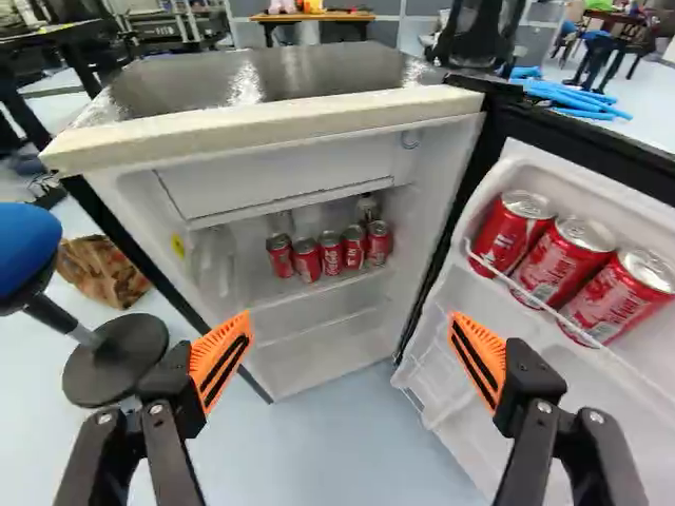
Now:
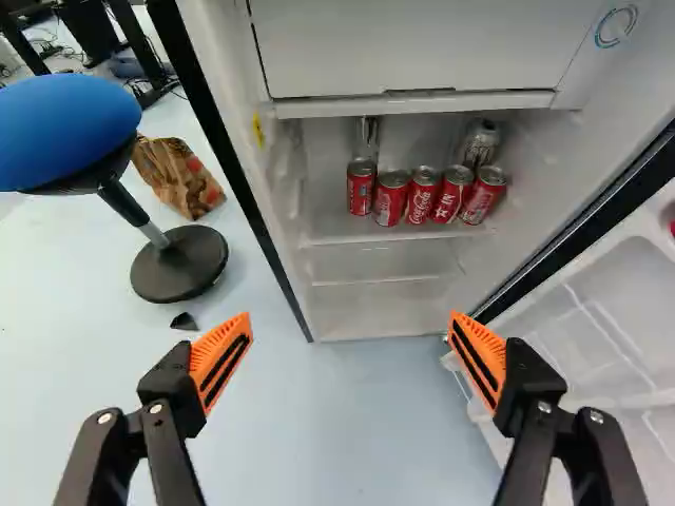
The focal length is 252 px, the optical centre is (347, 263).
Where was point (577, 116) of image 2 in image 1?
[413, 186]
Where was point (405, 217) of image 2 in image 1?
[324, 272]
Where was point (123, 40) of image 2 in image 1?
[23, 136]
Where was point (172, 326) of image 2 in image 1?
hidden
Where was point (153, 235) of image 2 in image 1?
[83, 337]
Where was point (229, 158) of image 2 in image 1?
[154, 274]
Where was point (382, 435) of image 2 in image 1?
[354, 472]
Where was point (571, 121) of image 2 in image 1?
[411, 189]
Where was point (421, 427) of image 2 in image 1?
[387, 451]
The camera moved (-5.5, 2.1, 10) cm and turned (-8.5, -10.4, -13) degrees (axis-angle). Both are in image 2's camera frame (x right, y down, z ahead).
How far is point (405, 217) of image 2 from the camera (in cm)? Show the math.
In image 1: (324, 272)
Lens distortion: small
Corrected for the turn = (324, 272) rotated by (8.5, 10.4, 13) degrees = (372, 234)
Parallax in x = 372 - 405 = -33 px
Pixels from centre = 372 - 347 = 25 px
Depth = (focal length × move right - pixels from centre × move ahead) / parallax = (252 × (-5.5) - 25 × 10) / (-33) = (-1386 - 250) / (-33) = -1636 / (-33) = 49.6 cm
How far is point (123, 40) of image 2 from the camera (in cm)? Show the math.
In image 1: (23, 136)
Lens distortion: too large to triangulate
Estimated depth ≈ 222.9 cm
